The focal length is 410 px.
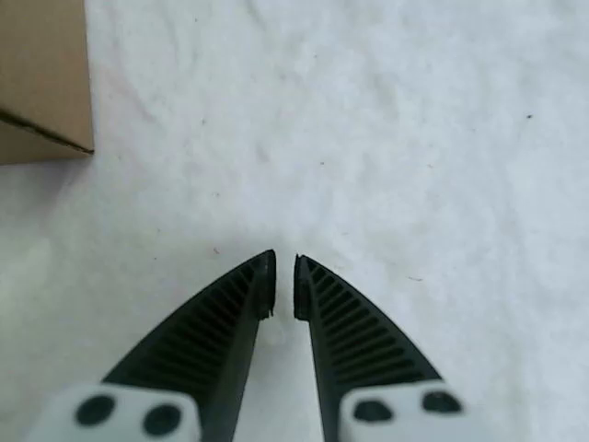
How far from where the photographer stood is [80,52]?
158mm

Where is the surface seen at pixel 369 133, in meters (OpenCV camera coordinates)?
(0.026, -0.034, 0.161)

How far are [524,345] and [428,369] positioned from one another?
0.273 feet

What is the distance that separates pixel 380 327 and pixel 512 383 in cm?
8.0

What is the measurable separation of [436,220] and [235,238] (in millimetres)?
77

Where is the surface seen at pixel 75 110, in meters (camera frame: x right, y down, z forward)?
(-0.080, -0.039, 0.147)

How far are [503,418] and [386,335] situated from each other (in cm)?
8.3

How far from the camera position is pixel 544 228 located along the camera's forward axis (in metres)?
0.157

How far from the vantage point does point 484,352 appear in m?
0.152

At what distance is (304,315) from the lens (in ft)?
0.401

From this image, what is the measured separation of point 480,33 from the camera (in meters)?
0.166

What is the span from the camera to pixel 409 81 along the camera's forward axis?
0.164m

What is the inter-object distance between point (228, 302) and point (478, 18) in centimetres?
14.7

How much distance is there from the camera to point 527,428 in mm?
149

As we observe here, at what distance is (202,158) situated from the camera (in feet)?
0.527

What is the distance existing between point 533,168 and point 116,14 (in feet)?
0.578

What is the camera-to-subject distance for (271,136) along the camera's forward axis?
0.161 meters

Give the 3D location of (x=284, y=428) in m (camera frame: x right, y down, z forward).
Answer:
(-0.006, 0.074, 0.149)
